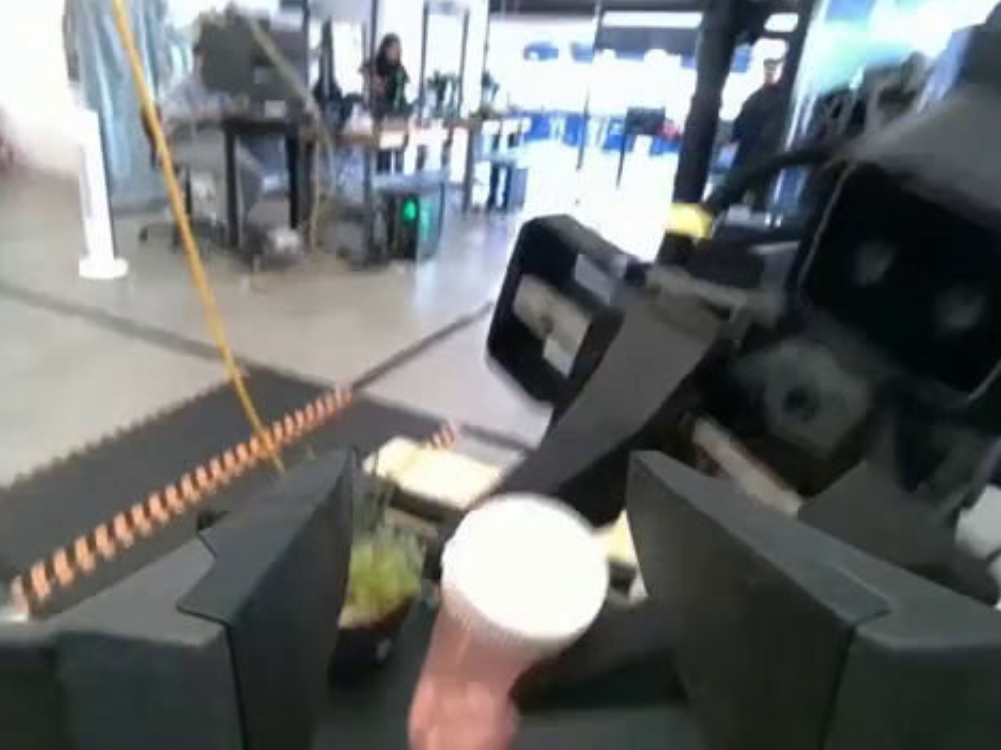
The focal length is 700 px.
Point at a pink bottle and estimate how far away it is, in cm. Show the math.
Location: (522, 586)
Endpoints: (439, 614), (571, 642)
Size in the image = √((571 − 439)² + (642 − 614)²) = 135 px
True size ≈ 2.2 cm
Distance from the camera = focal length × true size ÷ size in the image = 700 × 2.2 ÷ 135 = 11.4 cm
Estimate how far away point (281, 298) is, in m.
3.776
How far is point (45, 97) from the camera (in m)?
5.431
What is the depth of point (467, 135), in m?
5.171
